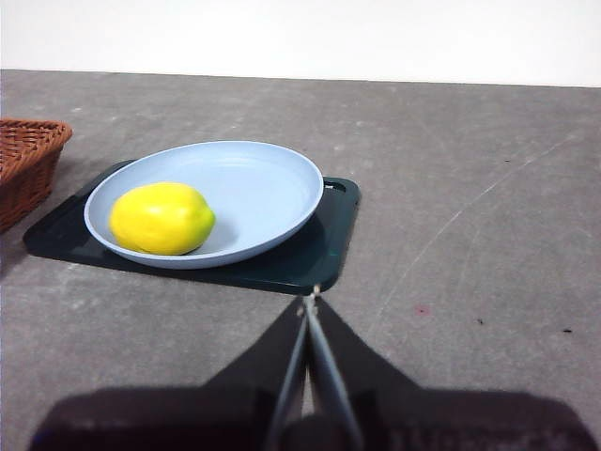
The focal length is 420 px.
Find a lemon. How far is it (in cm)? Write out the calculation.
Location: (163, 218)
Edge pixels: (110, 214), (214, 221)
Apparent size = √((214 - 110)² + (221 - 214)²) = 104 px
Physical size ≈ 7.5 cm
Depth = focal length · physical size / apparent size = 420 · 7.5 / 104 = 30.3 cm
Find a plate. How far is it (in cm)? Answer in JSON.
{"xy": [261, 188], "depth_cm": 40.5}
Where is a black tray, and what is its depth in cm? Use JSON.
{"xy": [310, 258], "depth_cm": 32.6}
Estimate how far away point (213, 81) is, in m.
0.752
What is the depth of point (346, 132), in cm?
54.5
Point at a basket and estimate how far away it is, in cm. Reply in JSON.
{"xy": [20, 194], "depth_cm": 37.4}
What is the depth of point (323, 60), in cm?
73.1
